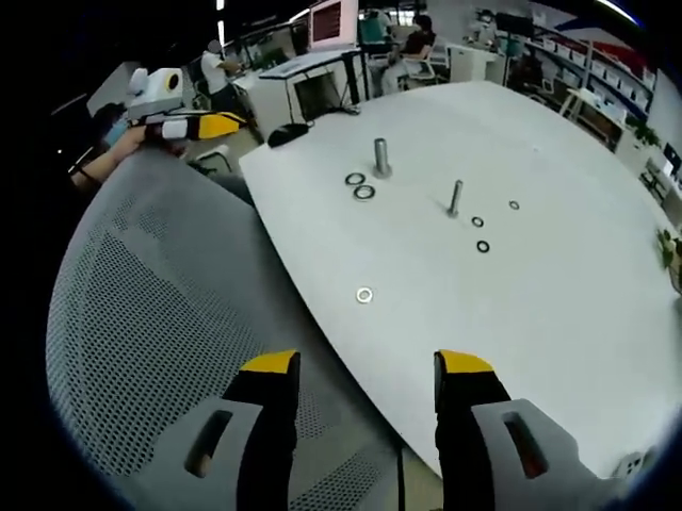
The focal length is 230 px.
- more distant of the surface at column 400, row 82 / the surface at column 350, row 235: The surface at column 400, row 82
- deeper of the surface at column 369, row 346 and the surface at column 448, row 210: The surface at column 448, row 210
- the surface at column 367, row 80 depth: 158 cm
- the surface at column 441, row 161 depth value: 37 cm
